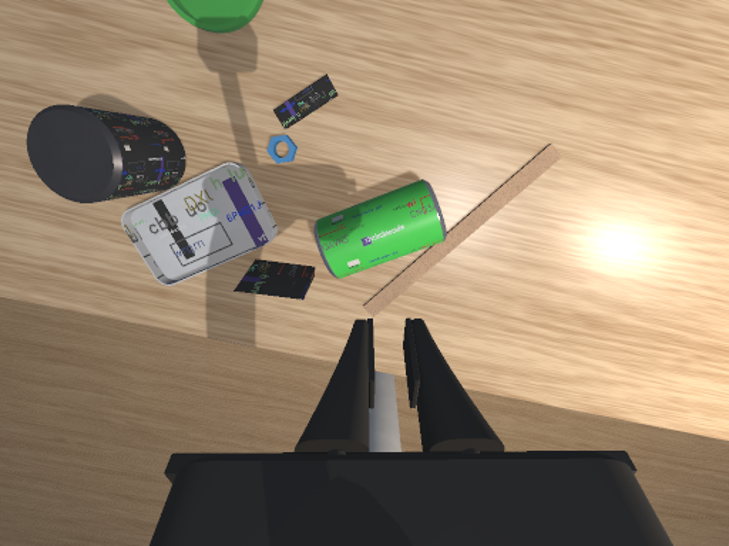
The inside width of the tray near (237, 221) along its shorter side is 9 centimeters.
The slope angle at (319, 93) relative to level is 1°.
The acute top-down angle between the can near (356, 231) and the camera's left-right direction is 21°.
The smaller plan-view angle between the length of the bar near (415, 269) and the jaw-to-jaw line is 43°.
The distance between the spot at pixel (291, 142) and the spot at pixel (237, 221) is 11 centimeters.
